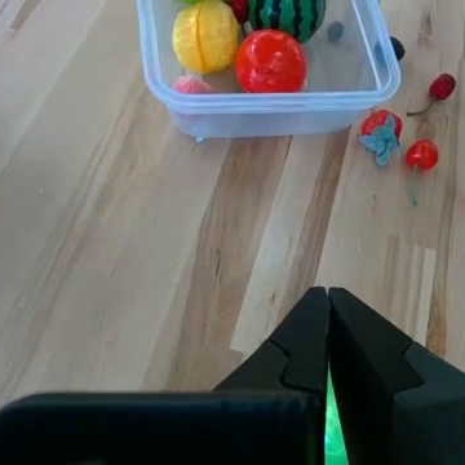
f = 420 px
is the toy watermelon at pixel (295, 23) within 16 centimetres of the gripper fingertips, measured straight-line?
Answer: no
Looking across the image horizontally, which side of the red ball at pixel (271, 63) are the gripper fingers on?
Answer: right
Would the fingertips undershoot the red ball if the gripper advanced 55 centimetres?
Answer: no
